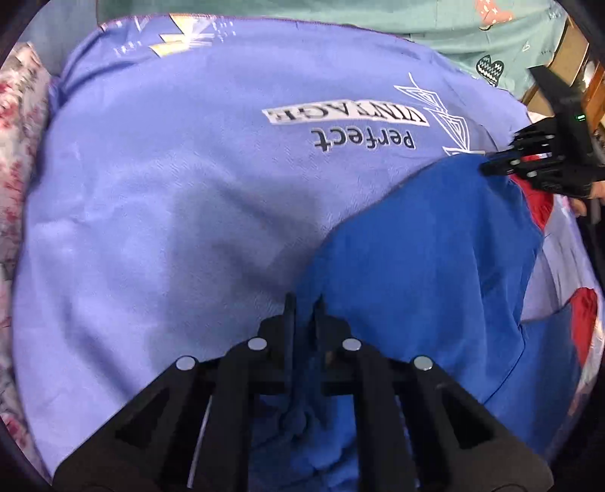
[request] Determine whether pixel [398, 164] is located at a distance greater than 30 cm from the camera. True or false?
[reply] false
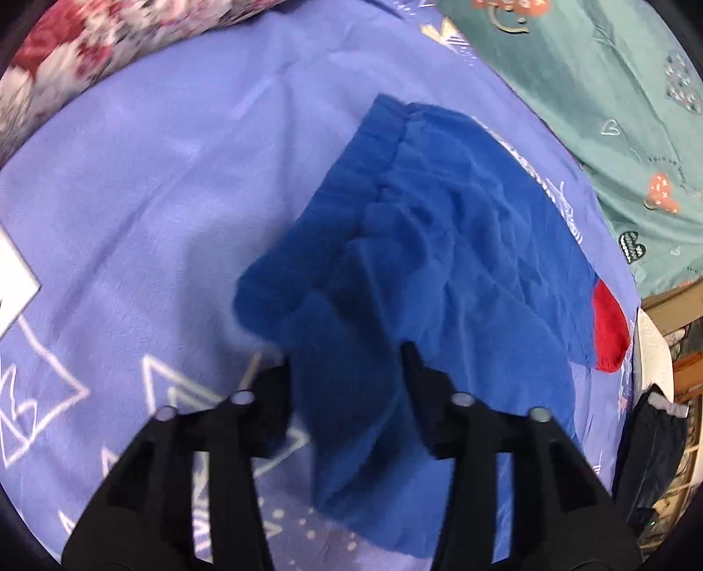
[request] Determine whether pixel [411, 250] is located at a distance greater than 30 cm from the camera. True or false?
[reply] false
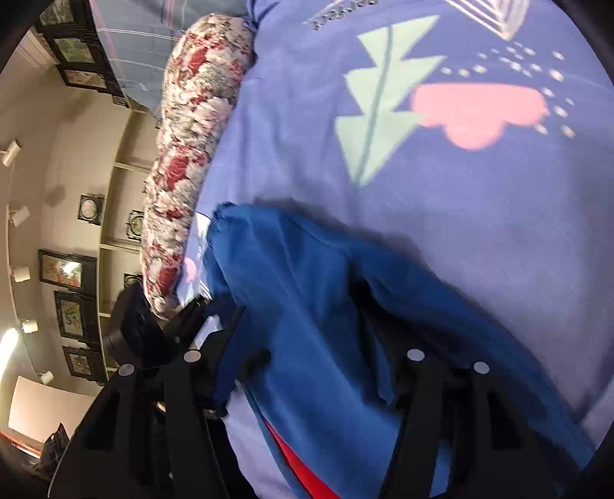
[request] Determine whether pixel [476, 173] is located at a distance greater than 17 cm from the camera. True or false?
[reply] false
